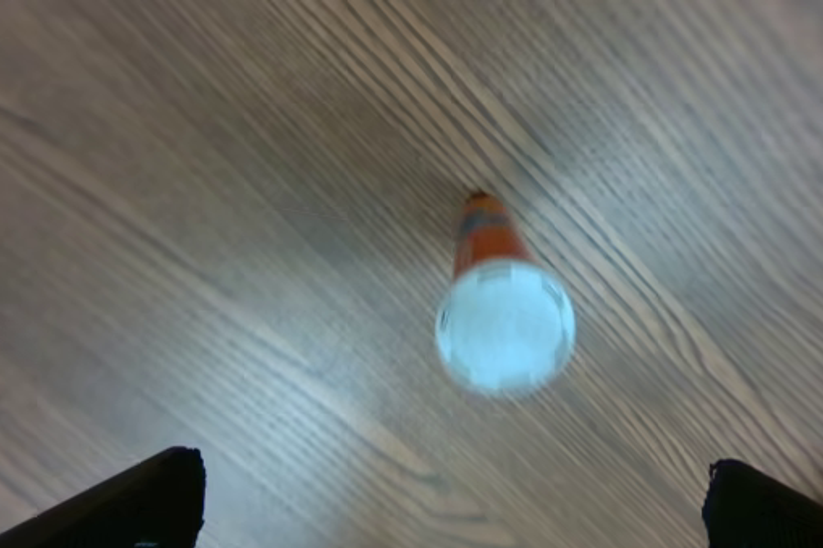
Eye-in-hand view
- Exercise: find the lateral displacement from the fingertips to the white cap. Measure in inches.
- Laterally, the white cap lies away from the gripper tips by 0.5 inches right.
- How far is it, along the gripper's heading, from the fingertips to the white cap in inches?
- Counting only the direction the gripper points, the white cap is ahead of the jaw tips by 1.5 inches.
